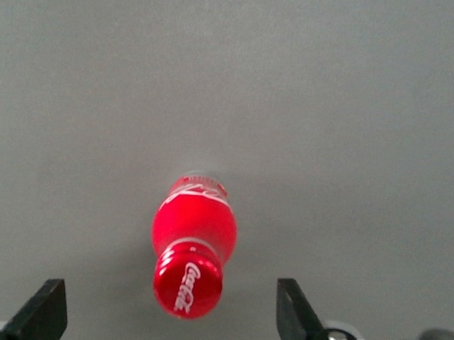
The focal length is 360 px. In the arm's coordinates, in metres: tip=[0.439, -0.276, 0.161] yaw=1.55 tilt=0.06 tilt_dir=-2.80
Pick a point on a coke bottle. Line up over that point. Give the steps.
Coke bottle: pixel (193, 237)
Spot straight below the gripper: (167, 285)
Offset right in the image ≈ 0.013 m
Offset up in the image ≈ 0.022 m
Image right, in the arm's axes = (cos(yaw), sin(yaw)) = (cos(1.55), sin(1.55)) = (0.021, 1.000)
Image up, in the arm's axes = (-sin(yaw), cos(yaw)) = (-1.000, 0.021)
Move = offset right * image right + offset up * image up = 0.013 * (0.021, 1.000) + 0.022 * (-1.000, 0.021) = (-0.022, 0.013) m
New position = tip + move = (0.439, -0.276) + (-0.022, 0.013) = (0.417, -0.263) m
Distance to move = sqrt((-0.022)^2 + 0.013^2) = 0.026 m
Lined up to begin with (within 0.02 m)? 0.026 >= 0.02, so no
